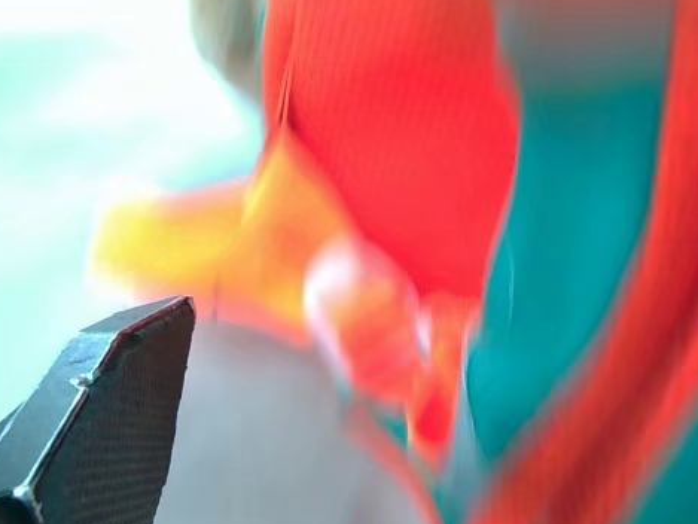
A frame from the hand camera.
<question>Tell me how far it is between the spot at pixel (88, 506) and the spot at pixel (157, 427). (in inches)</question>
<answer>0.8</answer>
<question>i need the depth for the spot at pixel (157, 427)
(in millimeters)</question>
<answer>86</answer>
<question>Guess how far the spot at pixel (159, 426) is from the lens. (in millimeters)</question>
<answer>88</answer>
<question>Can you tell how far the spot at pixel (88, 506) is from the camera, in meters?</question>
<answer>0.067</answer>
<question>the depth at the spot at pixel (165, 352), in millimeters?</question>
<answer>90</answer>
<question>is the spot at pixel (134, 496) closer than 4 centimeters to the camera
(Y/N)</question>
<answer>N</answer>
